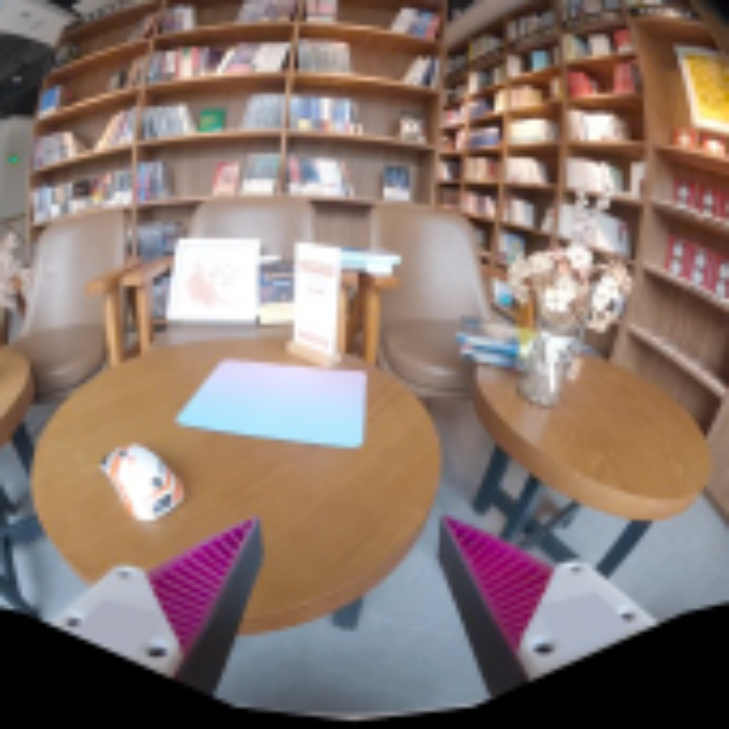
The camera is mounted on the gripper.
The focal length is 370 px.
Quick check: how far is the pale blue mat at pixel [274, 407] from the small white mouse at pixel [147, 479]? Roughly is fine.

24 centimeters

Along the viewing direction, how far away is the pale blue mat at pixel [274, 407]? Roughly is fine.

53 centimeters

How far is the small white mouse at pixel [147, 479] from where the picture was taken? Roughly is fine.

32 centimeters

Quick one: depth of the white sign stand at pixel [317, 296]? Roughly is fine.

65 centimeters

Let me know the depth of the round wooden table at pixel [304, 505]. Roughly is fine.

37 centimeters

